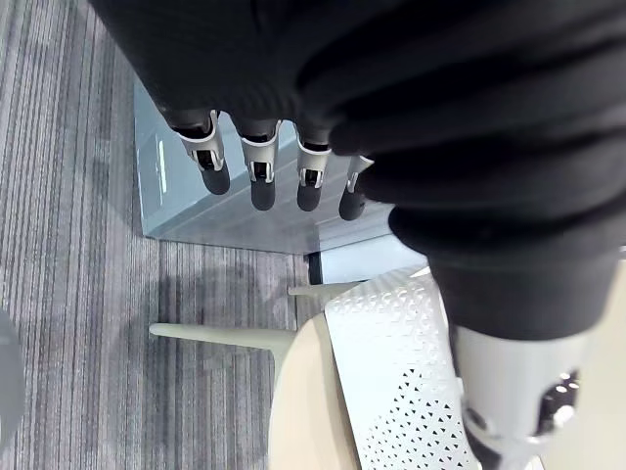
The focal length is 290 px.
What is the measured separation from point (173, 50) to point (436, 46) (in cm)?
5.6

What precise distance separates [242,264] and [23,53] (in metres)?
0.542

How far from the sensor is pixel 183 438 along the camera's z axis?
554mm

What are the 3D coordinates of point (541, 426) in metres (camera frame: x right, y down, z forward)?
(0.055, 0.046, 0.074)

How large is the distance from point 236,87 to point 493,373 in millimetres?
95

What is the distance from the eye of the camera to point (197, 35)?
0.199 feet

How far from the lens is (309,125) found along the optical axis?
72 mm

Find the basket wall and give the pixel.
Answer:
(411, 383)

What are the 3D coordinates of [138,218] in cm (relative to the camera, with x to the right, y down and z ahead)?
(-35.1, -4.9, 57.1)

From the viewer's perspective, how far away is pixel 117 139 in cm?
57.2

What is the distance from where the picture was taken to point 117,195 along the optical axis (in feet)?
1.817

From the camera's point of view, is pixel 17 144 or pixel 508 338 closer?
pixel 508 338

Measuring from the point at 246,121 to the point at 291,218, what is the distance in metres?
0.433

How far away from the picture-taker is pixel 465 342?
7.3cm

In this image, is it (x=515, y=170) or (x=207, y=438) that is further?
(x=207, y=438)

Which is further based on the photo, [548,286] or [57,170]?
[57,170]

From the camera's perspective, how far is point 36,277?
1.511ft

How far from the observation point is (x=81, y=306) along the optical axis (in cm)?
49.2
